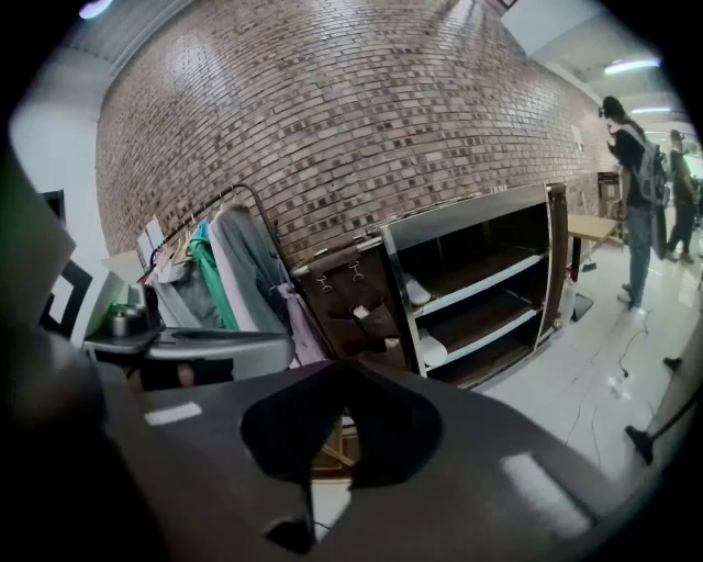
| est. distance the spot at pixel 253,316 to the spot at pixel 479,377 (inches) | 45.2 |
| shallower of the spot at pixel 408,130 and the spot at pixel 491,269 | spot at pixel 491,269 |
| the spot at pixel 246,274 depth value (inches) | 20.4 |
| distant one of the spot at pixel 433,329, the spot at pixel 253,316 | spot at pixel 433,329 |
